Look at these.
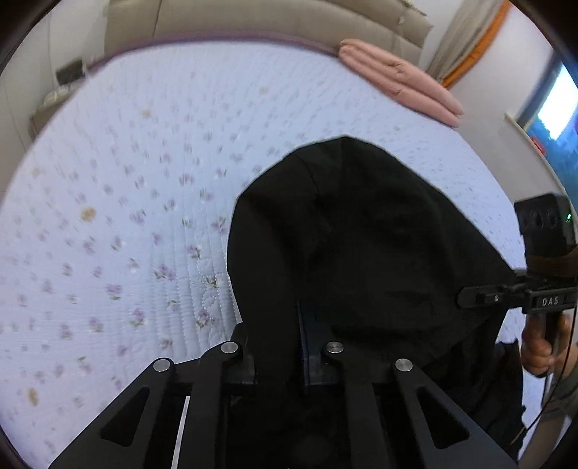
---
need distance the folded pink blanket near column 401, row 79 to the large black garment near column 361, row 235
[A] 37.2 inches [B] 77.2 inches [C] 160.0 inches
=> [A]
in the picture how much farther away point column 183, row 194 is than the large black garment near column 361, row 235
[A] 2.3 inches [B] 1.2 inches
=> [A]
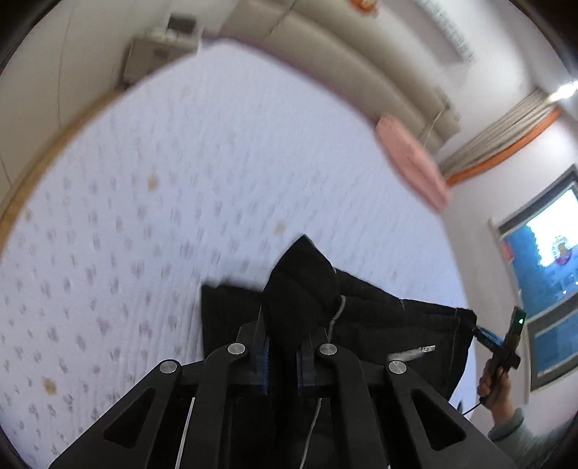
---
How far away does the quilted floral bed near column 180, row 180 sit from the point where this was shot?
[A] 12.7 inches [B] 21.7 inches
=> [A]
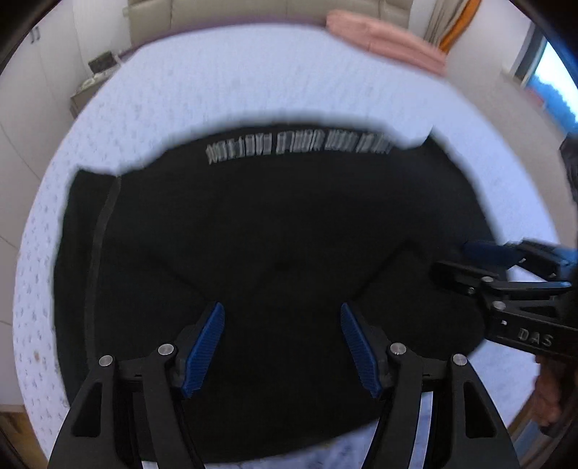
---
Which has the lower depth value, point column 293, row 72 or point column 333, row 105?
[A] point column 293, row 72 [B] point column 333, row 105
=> [B]
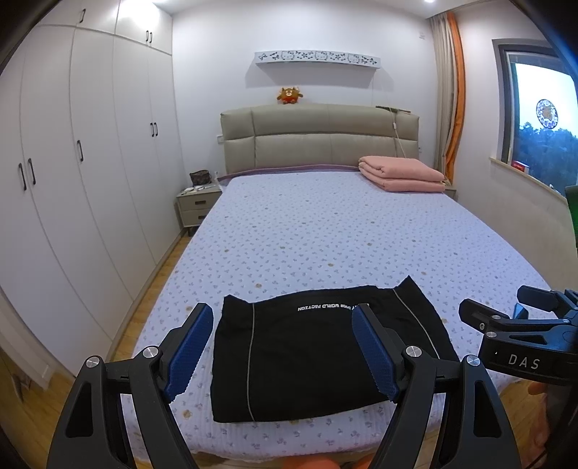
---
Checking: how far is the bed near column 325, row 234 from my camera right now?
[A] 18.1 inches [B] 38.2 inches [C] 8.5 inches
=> [B]
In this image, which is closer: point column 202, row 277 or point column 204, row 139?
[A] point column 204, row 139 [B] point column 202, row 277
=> [B]
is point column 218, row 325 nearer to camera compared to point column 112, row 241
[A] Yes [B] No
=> [A]
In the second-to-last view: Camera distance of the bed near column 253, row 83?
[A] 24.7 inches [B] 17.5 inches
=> [B]
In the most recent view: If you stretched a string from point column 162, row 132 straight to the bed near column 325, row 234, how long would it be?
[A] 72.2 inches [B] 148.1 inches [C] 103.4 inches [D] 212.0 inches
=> [A]
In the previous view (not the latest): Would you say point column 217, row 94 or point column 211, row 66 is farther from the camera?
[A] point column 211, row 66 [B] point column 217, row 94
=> [A]
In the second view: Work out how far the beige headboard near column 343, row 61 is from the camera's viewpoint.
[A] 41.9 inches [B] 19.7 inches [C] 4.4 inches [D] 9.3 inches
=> [A]
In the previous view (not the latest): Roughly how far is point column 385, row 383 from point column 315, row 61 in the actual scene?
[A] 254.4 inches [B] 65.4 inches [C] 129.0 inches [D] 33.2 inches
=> [D]
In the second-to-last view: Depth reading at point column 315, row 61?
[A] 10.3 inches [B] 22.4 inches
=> [B]
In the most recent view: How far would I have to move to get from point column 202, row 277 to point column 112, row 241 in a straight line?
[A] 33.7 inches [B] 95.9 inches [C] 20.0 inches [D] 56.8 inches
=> [A]
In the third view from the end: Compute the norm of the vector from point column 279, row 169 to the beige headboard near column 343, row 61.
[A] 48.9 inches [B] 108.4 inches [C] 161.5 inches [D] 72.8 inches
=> [A]
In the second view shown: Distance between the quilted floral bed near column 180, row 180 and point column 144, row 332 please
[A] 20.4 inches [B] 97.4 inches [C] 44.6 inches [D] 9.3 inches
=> [D]
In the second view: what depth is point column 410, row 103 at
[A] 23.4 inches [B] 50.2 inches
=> [B]
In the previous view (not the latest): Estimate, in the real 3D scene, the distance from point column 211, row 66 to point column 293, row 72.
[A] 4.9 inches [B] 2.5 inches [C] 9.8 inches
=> [C]
